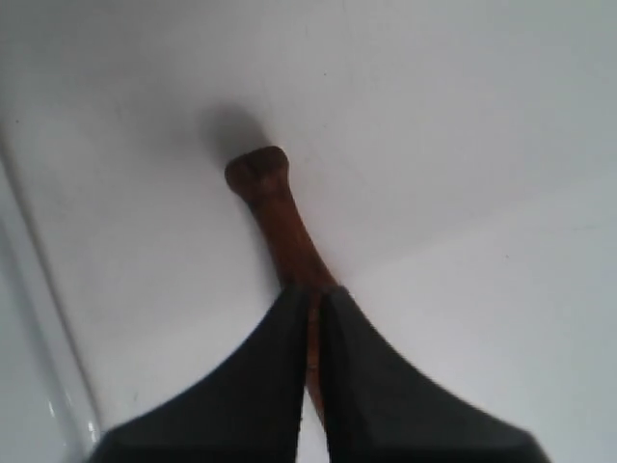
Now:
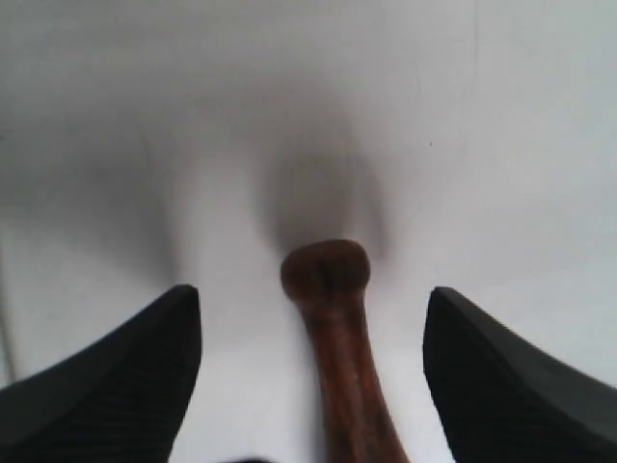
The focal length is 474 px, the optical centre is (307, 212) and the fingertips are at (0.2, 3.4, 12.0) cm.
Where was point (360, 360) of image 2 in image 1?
[290, 219]
